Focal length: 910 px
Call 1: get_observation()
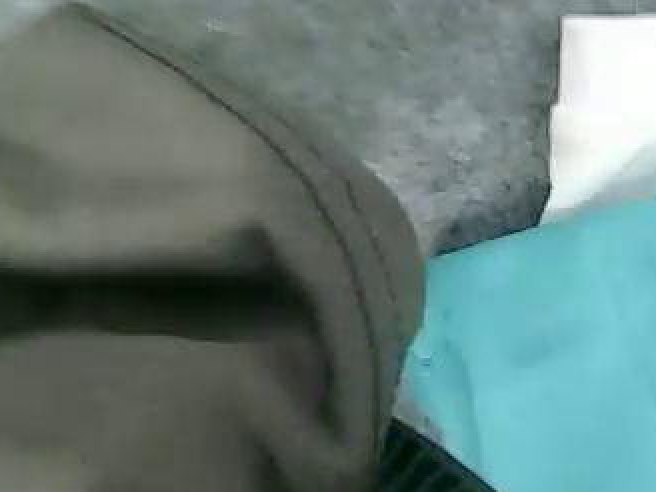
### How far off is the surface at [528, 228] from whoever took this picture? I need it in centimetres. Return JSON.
{"result_cm": 21.7}

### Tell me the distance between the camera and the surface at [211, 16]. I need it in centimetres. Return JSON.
{"result_cm": 20.8}

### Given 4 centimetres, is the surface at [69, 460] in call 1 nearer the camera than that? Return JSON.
{"result": false}

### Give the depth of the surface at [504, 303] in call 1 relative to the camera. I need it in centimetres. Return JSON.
{"result_cm": 19.6}

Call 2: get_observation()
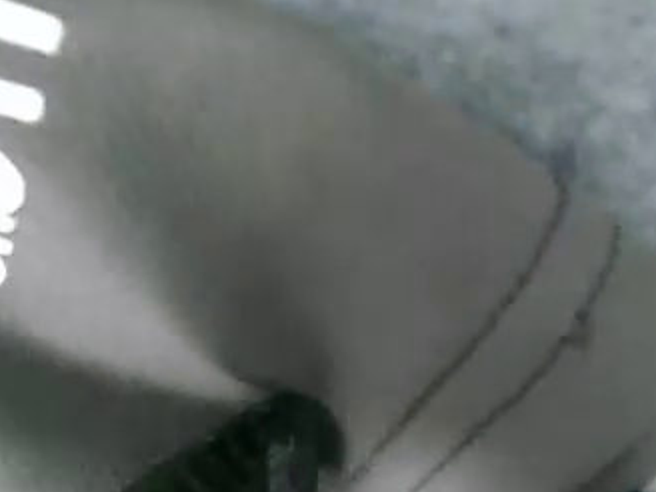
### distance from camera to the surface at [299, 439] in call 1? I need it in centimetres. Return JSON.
{"result_cm": 11.1}

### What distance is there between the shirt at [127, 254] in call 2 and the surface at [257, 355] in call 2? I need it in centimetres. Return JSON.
{"result_cm": 2.2}

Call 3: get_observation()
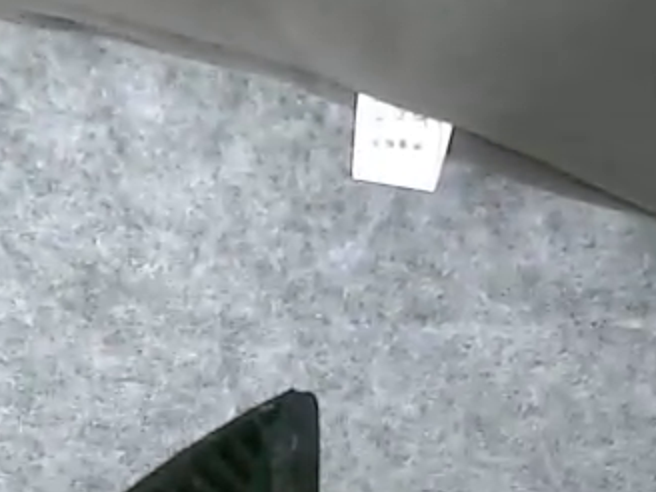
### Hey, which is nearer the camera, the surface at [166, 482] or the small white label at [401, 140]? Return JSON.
{"result": "surface at [166, 482]"}

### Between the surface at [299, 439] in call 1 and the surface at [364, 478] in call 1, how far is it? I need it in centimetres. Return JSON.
{"result_cm": 1.0}

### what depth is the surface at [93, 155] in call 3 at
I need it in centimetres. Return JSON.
{"result_cm": 17.0}

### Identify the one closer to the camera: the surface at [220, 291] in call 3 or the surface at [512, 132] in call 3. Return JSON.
{"result": "surface at [512, 132] in call 3"}

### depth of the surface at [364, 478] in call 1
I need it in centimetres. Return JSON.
{"result_cm": 11.3}

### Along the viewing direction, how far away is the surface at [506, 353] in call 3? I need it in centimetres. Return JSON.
{"result_cm": 18.2}

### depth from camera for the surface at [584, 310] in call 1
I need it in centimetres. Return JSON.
{"result_cm": 19.5}

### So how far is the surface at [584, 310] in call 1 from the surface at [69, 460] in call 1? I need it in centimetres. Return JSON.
{"result_cm": 12.2}

